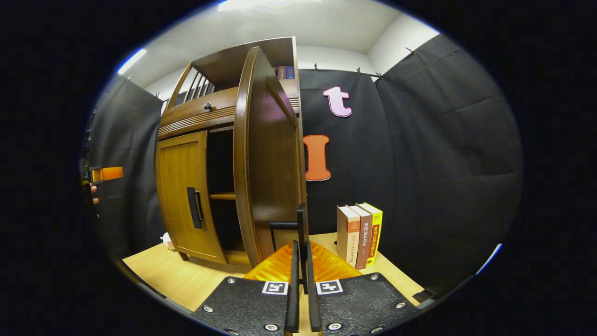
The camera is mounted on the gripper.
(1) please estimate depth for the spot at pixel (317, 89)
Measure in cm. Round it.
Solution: 93 centimeters.
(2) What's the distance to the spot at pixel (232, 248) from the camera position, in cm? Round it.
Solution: 50 centimeters.
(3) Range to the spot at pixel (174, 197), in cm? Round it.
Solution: 38 centimeters.
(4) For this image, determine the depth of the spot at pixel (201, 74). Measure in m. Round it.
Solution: 0.58 meters.
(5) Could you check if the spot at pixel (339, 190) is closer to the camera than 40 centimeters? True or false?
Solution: False.
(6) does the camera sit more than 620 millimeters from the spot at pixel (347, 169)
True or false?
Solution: True.
